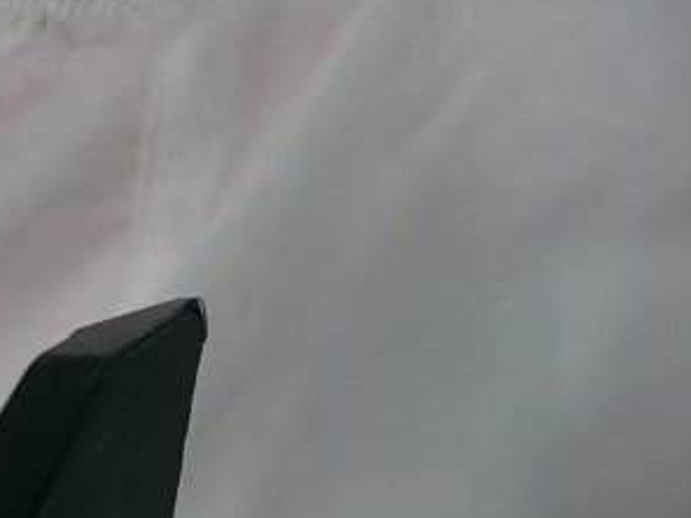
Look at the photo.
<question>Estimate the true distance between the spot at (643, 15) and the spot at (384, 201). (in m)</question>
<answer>Roughly 0.068 meters in a straight line.</answer>
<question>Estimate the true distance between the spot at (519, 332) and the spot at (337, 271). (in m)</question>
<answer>Roughly 0.039 meters in a straight line.</answer>
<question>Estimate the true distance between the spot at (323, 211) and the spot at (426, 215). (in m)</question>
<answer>Roughly 0.022 meters in a straight line.</answer>
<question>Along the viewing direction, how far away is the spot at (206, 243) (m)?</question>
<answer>That's 0.194 meters.</answer>
